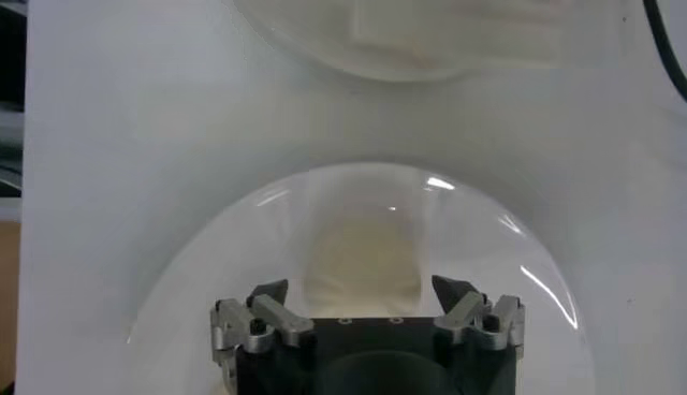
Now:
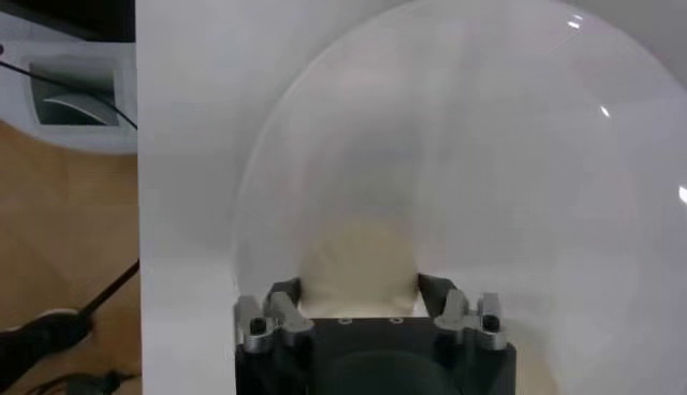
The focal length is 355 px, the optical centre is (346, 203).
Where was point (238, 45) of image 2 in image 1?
[132, 199]
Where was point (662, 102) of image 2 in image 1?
[526, 250]
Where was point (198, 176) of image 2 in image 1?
[87, 330]
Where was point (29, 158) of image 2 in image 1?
out of view
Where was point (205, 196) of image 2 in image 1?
[94, 351]
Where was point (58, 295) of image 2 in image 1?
out of view
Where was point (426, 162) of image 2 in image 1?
[318, 308]
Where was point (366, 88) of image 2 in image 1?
[256, 245]
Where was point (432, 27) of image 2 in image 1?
[315, 190]
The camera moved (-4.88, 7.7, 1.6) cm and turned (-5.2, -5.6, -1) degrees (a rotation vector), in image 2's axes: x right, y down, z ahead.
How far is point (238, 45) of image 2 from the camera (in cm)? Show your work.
In image 1: (132, 199)
Lens distortion: small
With the camera's turn undone = (132, 199) rotated by (5.2, 5.6, 1) degrees = (176, 164)
Parallax in y = 164 − 45 = 119 px
Pixels from centre = 164 − 203 = -39 px
Depth = (focal length × move down − pixels from centre × move ahead) / parallax = (355 × 7.7 − (-39) × 1.6) / 119 = (2733.5 − (-62.4)) / 119 = 2795.9 / 119 = 23.5 cm
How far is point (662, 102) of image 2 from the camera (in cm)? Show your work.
In image 1: (526, 250)
Lens distortion: small
With the camera's turn undone = (526, 250) rotated by (5.2, 5.6, 1) degrees = (570, 223)
Parallax in y = 223 − 102 = 121 px
Pixels from centre = 223 − 203 = 20 px
Depth = (focal length × move down − pixels from centre × move ahead) / parallax = (355 × 7.7 − 20 × 1.6) / 121 = (2733.5 − 32) / 121 = 2701.5 / 121 = 22.3 cm
